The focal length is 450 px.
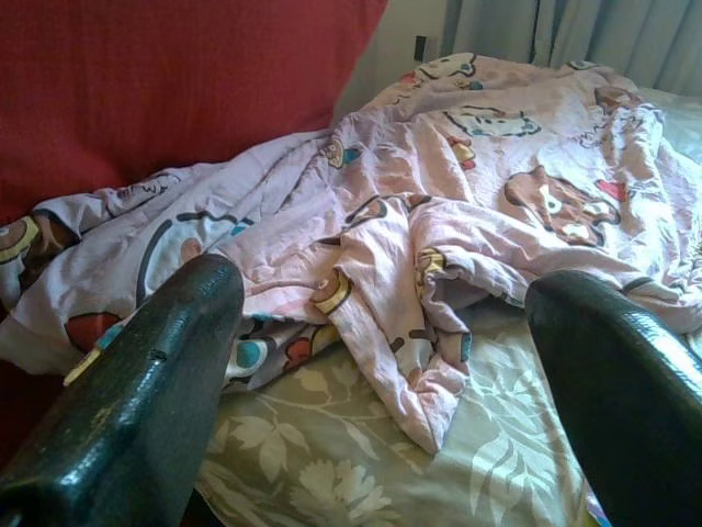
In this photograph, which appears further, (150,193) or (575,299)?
(150,193)

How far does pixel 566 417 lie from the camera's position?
0.087 metres

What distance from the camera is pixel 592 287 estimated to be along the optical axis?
0.086m

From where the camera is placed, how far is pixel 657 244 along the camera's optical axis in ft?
2.214

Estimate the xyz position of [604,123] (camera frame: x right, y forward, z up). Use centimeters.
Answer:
(58.1, 102.4, 32.6)

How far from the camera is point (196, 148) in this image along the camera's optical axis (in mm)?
671

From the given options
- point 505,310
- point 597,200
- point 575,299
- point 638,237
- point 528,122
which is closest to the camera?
point 575,299

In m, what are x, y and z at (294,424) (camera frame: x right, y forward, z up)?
(-0.063, 0.457, -0.166)

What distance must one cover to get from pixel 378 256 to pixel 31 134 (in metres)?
0.387

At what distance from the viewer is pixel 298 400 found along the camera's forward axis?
0.470 metres

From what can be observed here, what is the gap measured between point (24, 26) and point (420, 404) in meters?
0.505

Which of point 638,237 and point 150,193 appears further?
point 638,237

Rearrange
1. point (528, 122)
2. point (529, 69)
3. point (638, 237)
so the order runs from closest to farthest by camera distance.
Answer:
point (638, 237), point (528, 122), point (529, 69)

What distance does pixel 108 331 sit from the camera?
19.24 inches

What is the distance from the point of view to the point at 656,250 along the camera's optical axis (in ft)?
2.178

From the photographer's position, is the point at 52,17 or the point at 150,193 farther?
the point at 150,193

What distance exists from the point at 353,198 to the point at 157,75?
33.7 centimetres

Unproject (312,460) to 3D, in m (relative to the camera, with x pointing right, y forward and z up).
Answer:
(-0.043, 0.440, -0.196)

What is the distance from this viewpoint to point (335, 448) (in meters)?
0.440

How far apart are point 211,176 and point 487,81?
0.865 meters

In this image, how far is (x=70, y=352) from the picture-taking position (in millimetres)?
496

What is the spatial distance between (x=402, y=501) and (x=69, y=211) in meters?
0.496

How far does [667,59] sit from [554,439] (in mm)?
1379
